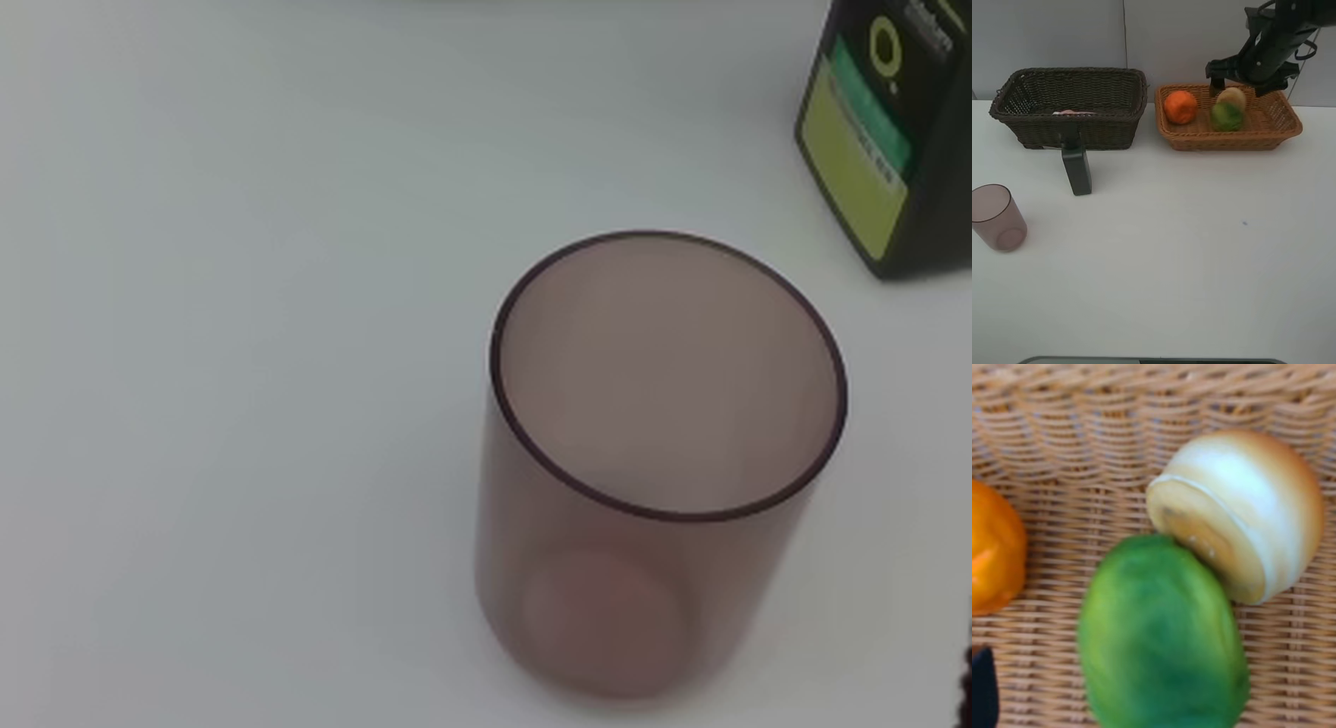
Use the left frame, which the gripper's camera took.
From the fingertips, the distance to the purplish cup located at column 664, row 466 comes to 28.2 centimeters.
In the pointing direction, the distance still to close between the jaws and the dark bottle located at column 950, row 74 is 28.1 centimeters.
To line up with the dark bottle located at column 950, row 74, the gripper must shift right.
